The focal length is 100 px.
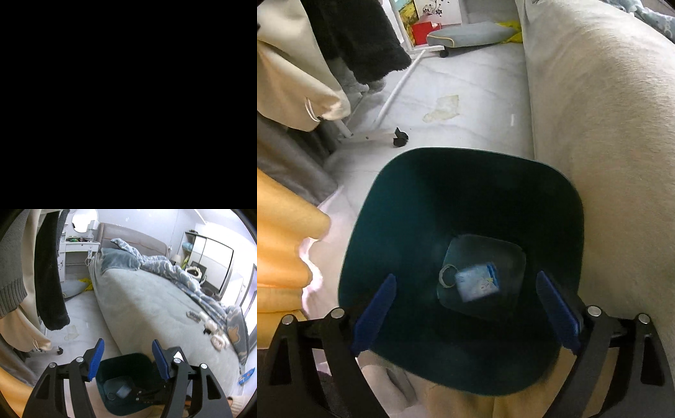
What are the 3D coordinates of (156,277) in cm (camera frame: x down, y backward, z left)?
(-36.4, -88.0, -27.9)

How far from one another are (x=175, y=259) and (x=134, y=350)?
2.519 meters

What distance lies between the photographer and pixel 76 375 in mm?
55

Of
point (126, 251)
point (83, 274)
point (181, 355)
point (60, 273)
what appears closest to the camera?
point (181, 355)

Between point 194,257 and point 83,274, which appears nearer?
point 83,274

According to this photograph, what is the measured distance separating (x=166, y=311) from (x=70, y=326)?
742mm

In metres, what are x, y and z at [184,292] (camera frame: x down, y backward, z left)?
(-0.193, -0.740, -0.488)

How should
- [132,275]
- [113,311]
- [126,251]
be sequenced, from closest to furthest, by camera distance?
[113,311]
[132,275]
[126,251]

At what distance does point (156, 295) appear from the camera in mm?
505

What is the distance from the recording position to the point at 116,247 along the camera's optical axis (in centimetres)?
119.8

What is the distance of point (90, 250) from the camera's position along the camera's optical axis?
1.089m

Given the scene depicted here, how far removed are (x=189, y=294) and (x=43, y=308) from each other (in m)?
0.951

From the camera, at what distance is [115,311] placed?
58.9 cm

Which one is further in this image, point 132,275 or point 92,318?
point 92,318

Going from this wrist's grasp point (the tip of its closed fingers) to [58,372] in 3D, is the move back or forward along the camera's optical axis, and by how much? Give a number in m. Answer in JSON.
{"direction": "back", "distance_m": 0.074}

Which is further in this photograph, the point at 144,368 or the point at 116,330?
the point at 116,330

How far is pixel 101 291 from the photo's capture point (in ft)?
2.664

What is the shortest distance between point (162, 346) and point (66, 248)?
1.483 metres

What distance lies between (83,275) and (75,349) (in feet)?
4.494

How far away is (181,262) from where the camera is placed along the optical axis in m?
2.266

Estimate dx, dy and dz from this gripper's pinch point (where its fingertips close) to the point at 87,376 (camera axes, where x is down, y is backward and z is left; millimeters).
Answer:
(12, 71, 31)

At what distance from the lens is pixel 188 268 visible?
5.740ft

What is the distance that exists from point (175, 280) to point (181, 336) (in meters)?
0.843

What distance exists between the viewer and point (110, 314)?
2.132 ft

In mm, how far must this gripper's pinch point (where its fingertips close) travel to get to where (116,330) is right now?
472

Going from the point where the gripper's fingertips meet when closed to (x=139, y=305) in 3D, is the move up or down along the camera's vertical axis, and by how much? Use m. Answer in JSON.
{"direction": "up", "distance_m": 0.081}

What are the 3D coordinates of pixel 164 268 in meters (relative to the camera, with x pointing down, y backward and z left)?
(-0.511, -0.933, -0.398)
